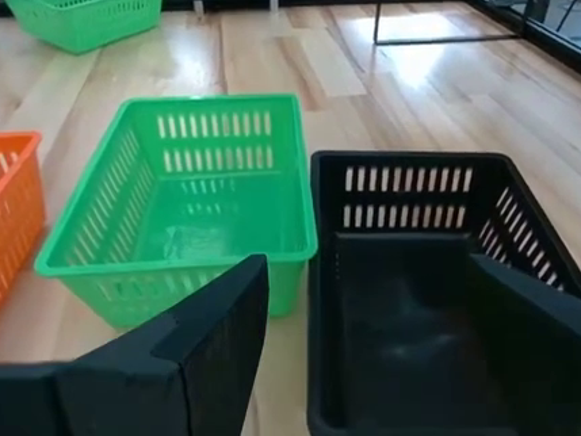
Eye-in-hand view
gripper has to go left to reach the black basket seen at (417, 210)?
no
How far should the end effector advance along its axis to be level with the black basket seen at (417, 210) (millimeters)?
145 mm
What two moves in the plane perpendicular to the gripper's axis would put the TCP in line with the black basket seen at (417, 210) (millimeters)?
right: 40 mm, down: 46 mm
